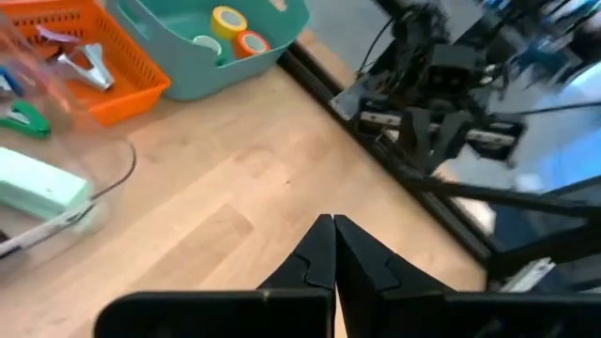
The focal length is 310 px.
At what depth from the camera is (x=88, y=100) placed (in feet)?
1.188

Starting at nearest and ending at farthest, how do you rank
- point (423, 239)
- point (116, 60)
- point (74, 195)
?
point (74, 195) → point (116, 60) → point (423, 239)

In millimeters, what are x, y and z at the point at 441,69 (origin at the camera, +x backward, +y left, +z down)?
(-321, -148, -110)

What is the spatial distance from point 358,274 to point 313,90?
548mm

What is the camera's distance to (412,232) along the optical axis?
53.2 centimetres

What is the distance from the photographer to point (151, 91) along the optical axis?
1.190 feet

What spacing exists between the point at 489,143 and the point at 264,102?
338 mm

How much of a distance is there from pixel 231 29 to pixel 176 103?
17.3 cm

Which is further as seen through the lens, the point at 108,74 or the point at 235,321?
the point at 108,74

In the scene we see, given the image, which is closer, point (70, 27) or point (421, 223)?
point (70, 27)

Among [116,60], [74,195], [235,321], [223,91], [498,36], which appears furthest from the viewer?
[223,91]

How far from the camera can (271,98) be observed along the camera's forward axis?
531mm

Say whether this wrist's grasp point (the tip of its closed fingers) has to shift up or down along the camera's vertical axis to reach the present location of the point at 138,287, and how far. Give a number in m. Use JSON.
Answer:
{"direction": "down", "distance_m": 0.094}

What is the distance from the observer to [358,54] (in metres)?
0.770

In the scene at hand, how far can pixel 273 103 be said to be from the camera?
527mm

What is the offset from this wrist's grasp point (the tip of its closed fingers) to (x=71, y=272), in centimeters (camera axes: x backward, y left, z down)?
(-16.6, 22.2, 7.3)

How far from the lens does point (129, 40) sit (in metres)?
0.375

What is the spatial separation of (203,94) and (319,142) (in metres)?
0.207

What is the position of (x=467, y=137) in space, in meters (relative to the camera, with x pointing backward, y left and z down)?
(-0.351, -0.191, -0.040)

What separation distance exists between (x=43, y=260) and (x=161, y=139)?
0.178 metres

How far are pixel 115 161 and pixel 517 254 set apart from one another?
652 millimetres

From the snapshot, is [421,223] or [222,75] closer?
[222,75]

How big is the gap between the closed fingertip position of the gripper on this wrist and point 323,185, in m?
0.376

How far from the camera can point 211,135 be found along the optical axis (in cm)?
43.0

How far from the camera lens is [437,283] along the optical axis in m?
0.062

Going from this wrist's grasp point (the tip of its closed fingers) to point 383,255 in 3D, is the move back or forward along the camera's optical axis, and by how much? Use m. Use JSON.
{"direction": "back", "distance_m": 0.036}

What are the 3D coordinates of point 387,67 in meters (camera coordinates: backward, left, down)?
(-0.684, -0.191, -0.237)
